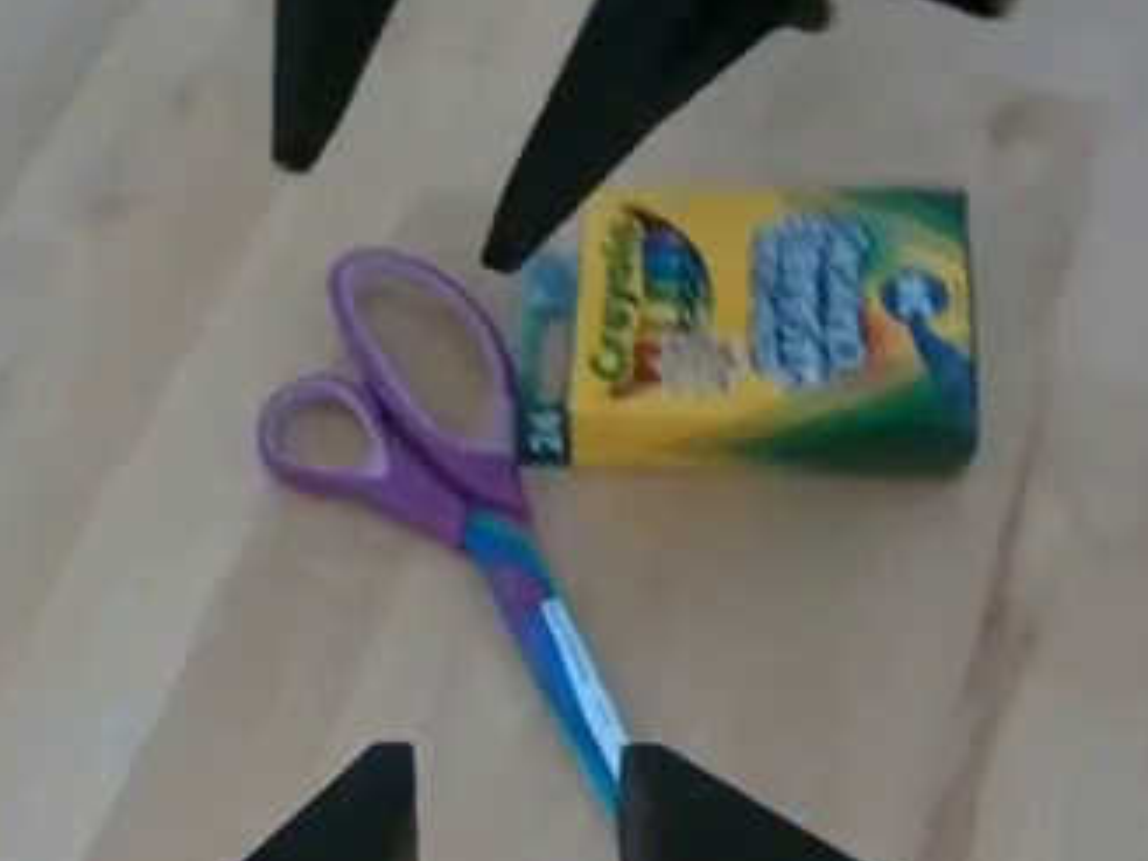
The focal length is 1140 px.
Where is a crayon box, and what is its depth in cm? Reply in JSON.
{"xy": [754, 309], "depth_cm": 28.6}
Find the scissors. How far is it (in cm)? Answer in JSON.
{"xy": [435, 481], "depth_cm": 30.4}
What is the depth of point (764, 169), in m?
0.337
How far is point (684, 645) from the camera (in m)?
0.282
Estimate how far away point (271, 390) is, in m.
0.335
